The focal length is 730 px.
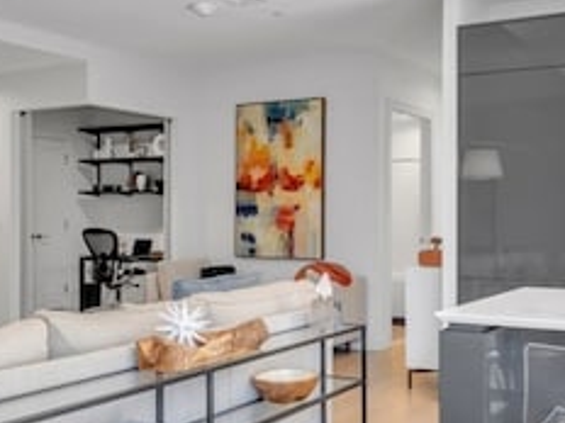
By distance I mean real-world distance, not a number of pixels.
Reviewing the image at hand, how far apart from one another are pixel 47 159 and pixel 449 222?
5.15 m

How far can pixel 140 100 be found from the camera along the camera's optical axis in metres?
7.10

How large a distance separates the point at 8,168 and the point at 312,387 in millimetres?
5098

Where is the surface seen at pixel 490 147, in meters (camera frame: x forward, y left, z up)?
(4.44, -1.31, 0.40)

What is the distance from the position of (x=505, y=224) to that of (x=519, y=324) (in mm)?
2308

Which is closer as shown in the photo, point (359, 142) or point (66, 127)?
point (359, 142)

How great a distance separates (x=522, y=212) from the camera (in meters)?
4.30

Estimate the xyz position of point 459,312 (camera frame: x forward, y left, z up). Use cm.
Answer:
(230, -58, -33)

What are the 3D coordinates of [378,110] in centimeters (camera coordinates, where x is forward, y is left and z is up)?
(652, -89, 91)

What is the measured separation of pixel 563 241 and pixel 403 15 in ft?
7.32

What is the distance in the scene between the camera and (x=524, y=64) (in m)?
4.33

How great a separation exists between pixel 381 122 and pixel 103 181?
3.63m

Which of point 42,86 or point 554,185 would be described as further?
point 42,86

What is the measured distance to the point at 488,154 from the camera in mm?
4444

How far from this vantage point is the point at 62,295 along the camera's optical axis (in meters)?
8.30

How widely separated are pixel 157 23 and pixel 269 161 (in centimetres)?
180

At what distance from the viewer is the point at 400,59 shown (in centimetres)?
693

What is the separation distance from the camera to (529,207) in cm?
428

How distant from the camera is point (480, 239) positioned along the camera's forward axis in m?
4.48

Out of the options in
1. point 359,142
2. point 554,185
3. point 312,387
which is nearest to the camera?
point 312,387

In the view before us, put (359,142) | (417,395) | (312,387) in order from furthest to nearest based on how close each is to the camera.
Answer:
(359,142) → (417,395) → (312,387)

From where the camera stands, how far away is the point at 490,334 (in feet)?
7.44

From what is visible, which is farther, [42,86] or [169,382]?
[42,86]
